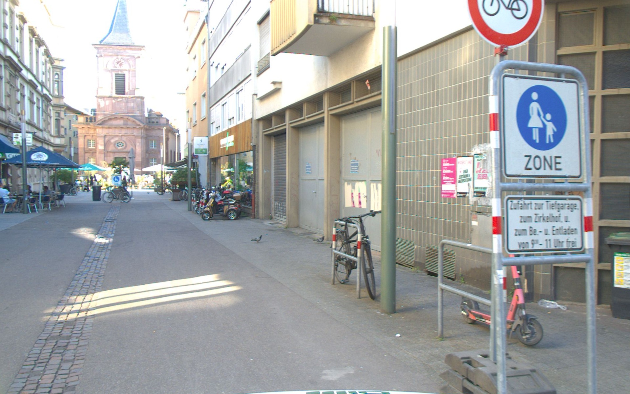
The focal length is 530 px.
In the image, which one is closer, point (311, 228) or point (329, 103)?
point (329, 103)

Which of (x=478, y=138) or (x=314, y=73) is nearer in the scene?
(x=478, y=138)

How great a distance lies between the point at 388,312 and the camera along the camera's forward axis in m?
6.31

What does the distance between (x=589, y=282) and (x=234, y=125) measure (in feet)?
65.4

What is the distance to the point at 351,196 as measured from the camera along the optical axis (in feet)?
43.4

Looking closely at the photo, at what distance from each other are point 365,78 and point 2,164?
1052 inches

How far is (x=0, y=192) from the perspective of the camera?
28.0 metres

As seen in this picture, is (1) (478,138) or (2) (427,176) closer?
(1) (478,138)

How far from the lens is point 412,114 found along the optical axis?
9474 millimetres

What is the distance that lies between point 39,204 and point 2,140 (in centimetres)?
483

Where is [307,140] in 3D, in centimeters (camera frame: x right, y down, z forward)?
(-38, -159, 1641)

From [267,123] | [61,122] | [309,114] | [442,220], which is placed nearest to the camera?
[442,220]

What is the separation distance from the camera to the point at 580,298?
6621 millimetres

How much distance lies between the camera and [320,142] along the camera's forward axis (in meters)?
15.4

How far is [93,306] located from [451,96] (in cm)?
597

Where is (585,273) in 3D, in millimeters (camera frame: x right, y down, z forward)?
(3296, 950, 6582)

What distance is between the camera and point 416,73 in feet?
30.7

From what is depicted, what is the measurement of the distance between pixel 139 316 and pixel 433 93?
5665 millimetres

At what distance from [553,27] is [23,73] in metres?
40.9

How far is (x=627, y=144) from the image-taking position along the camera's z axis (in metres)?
6.37

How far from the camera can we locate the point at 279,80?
1702cm

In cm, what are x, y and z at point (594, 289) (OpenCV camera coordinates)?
(337, 112, 652)

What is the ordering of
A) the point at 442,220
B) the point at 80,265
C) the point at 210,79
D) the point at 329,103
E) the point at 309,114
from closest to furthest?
the point at 442,220, the point at 80,265, the point at 329,103, the point at 309,114, the point at 210,79
